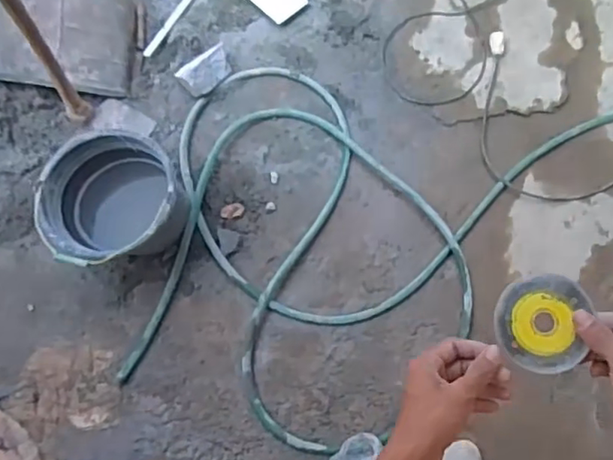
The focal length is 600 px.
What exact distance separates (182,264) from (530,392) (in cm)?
92.6

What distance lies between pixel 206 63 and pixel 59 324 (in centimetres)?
75.6

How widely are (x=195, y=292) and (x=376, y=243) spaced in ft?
1.523

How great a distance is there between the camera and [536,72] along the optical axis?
5.113 ft

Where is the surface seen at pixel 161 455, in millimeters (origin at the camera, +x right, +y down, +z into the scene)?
(-313, 514, 1474)

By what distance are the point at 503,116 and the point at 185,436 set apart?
113.6cm

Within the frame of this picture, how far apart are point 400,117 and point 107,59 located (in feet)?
2.549

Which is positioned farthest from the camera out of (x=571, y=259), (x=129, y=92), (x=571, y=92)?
(x=129, y=92)

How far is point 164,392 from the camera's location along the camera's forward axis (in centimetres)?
152.8

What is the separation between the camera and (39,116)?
1.699 meters

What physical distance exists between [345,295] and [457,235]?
32.0cm

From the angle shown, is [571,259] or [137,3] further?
[137,3]

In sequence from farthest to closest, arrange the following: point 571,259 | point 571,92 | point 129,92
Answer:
point 129,92, point 571,92, point 571,259

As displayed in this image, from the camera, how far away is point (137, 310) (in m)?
1.571

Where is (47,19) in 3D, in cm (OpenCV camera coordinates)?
(-61.1, -51.9, 162.2)

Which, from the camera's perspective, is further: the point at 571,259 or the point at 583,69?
the point at 583,69

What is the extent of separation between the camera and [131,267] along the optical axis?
1588 millimetres

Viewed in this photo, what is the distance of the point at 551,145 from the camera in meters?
1.509

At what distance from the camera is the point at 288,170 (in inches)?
64.62

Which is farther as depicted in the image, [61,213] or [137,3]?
[137,3]

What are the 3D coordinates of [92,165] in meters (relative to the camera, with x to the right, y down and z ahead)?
(-0.482, -0.153, 1.541)

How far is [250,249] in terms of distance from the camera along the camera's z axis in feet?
5.205

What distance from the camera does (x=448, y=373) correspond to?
0.560m
